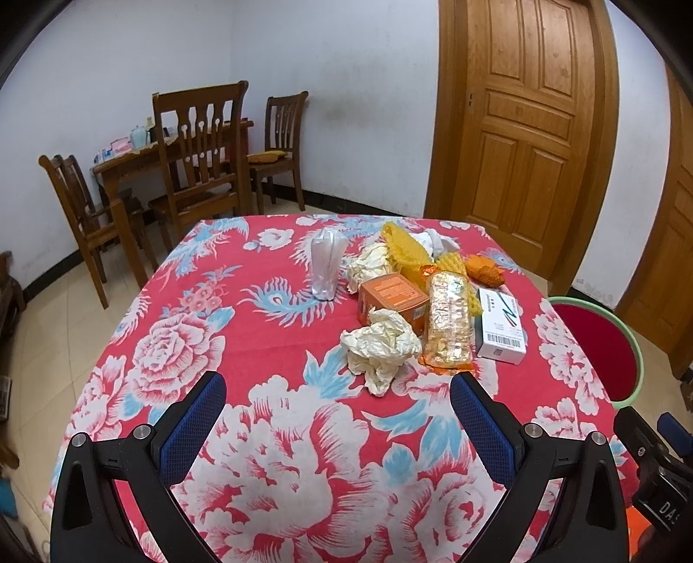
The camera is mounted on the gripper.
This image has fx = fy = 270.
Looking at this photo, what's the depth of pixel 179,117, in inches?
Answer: 27.3 in
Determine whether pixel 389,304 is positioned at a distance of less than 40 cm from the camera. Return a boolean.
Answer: True
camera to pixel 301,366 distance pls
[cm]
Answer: 22.3 cm
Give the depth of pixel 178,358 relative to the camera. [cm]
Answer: 21.9 cm
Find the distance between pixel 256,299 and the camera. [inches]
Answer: 11.5 in
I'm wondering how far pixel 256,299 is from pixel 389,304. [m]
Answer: 0.153 m
